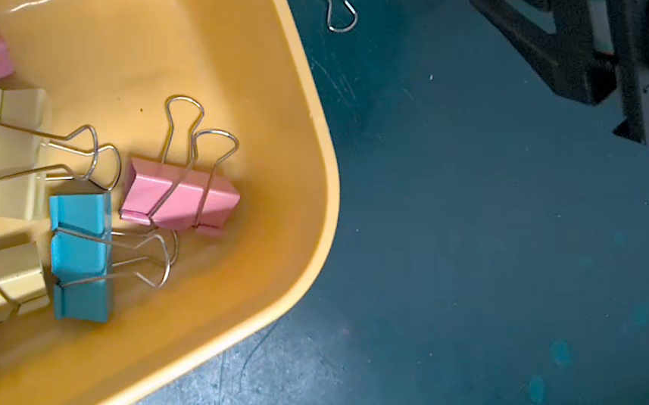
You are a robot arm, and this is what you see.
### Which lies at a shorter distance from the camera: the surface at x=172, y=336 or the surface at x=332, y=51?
The surface at x=172, y=336

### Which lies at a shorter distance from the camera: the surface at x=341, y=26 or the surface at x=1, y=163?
The surface at x=1, y=163

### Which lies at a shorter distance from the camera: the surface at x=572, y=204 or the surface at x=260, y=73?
The surface at x=260, y=73

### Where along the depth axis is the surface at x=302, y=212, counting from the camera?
21.4 cm

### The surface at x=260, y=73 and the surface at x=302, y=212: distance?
5.7 cm

